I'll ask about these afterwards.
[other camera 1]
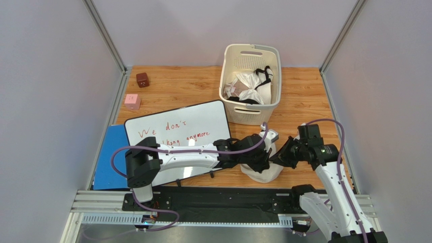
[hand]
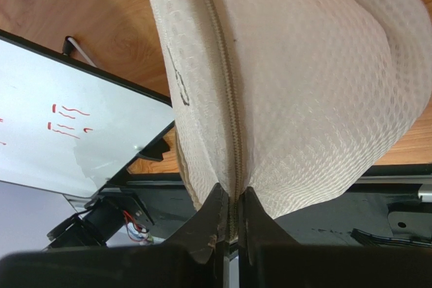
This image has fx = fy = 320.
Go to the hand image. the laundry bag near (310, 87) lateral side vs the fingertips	right
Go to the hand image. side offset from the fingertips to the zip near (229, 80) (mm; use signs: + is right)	-2
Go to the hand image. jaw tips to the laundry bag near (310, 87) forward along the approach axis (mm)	26
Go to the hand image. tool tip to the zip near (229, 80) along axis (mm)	14
